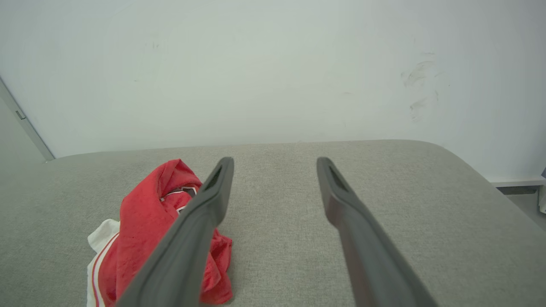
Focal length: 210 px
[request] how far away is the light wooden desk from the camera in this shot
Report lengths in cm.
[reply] no light wooden desk in view
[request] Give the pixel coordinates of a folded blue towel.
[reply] folded blue towel not found
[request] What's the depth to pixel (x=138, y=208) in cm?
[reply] 20.0
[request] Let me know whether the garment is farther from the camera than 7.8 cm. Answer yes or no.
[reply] yes
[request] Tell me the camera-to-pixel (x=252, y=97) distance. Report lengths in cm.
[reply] 64.5
